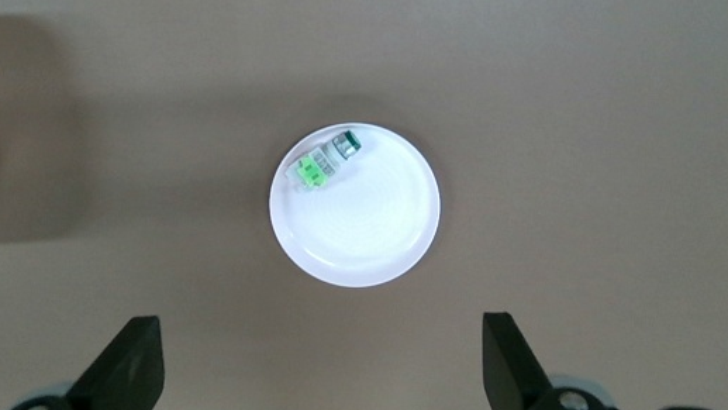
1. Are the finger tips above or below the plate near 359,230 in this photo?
Below.
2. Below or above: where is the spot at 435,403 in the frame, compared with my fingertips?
Below.
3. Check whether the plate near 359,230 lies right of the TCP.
yes
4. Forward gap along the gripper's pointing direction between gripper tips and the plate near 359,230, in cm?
About 43.6 cm.
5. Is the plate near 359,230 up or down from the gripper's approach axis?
Down.
